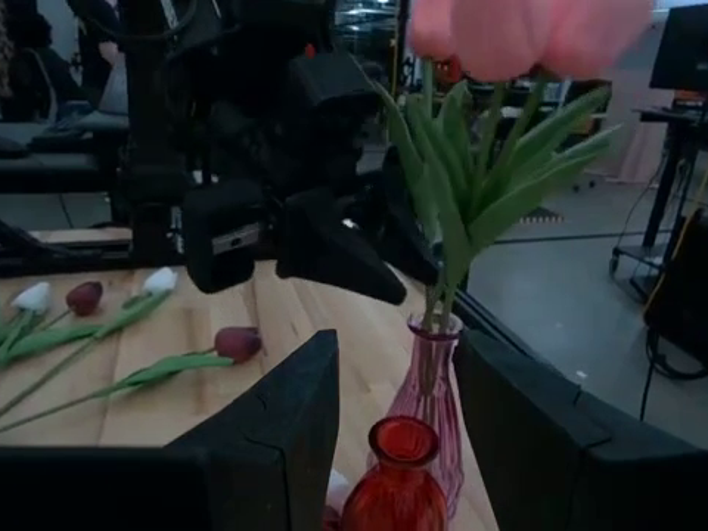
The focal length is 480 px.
- Find the depth of the spot at (602, 241). Use feet.
= 10.9
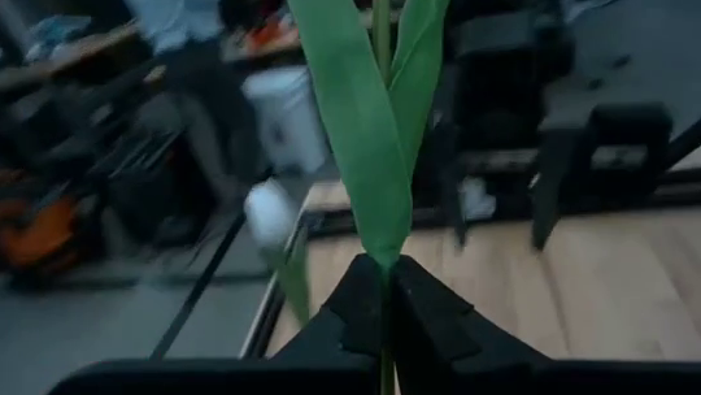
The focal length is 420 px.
- Find the depth of the spot at (201, 230). Use feet.
= 7.7
